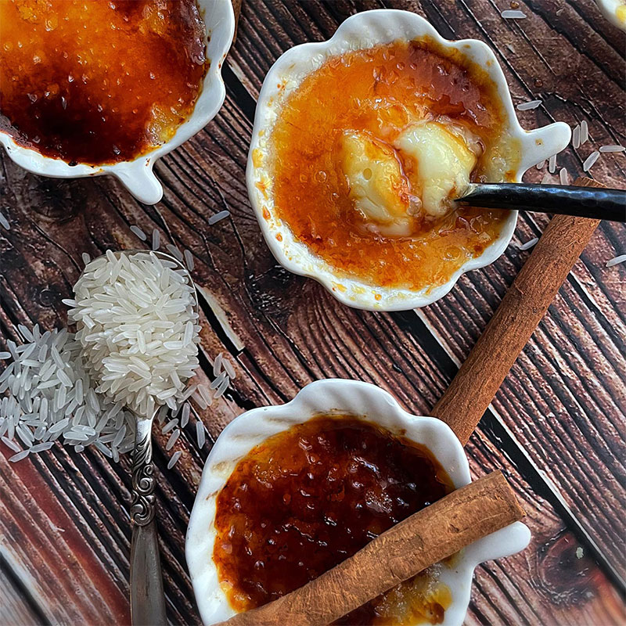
The depth of the spoonful of custard is 30.8 cm.
The white ceramic ramekin at pixel (291,80) is at a depth of 30.8 cm.
The camera's distance to the ramekin handle at pixel (141,181) comes out to 30.0 cm.
In camera coordinates, the pile of white rice at pixel (138,329) has a depth of 31.7 cm.
